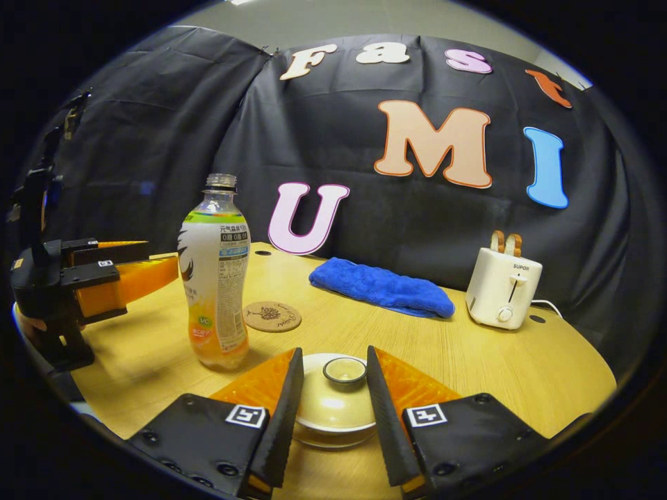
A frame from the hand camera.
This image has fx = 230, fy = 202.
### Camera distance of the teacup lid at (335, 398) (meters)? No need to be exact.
Around 0.10 m.

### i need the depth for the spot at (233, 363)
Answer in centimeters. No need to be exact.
It's roughly 17 cm from the lens.

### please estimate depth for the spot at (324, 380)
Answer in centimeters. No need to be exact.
11 cm from the camera.

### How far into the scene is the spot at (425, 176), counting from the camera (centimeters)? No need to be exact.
The spot at (425, 176) sits about 59 cm away.

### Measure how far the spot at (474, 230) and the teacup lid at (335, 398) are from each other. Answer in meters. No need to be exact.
They're about 0.63 m apart.

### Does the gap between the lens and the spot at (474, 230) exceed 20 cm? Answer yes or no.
Yes

